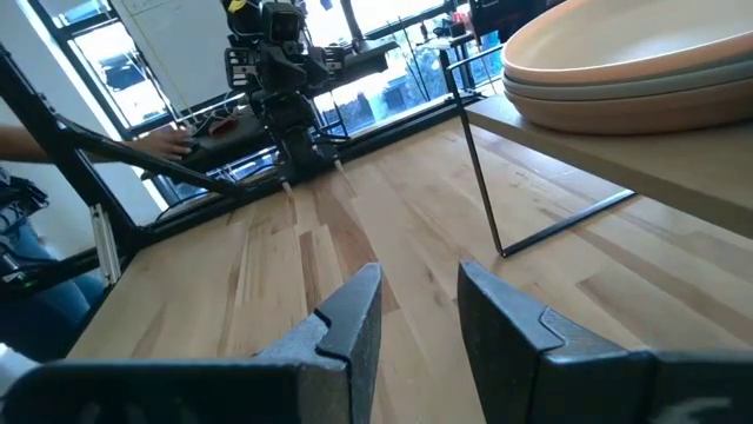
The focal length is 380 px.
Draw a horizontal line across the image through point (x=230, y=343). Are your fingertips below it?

No.

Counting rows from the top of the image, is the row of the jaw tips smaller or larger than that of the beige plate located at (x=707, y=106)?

The row number is larger for the jaw tips.

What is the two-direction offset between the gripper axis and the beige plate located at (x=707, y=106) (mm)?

Go 123 millimetres right and 42 millimetres up.

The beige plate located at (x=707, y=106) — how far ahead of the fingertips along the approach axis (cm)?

That'd be 6.6 centimetres.

